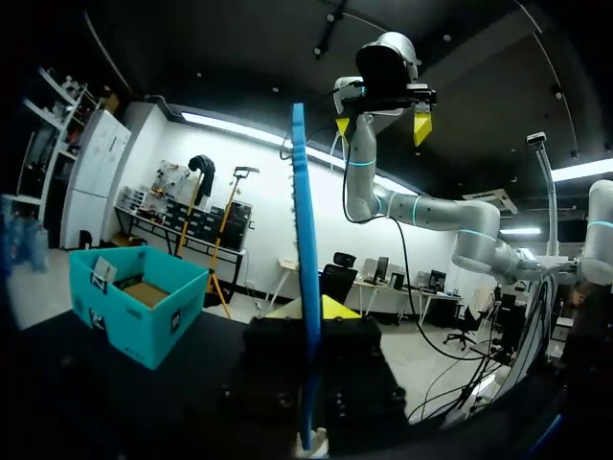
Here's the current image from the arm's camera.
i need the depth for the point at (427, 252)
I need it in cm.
381.7 centimetres.

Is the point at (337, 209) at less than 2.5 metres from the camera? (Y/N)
N.

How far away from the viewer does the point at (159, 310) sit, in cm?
26.6 centimetres.

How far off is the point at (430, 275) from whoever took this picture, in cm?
372.0 centimetres.

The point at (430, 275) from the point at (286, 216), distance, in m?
3.251 metres.

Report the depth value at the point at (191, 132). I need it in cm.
293.6 centimetres.

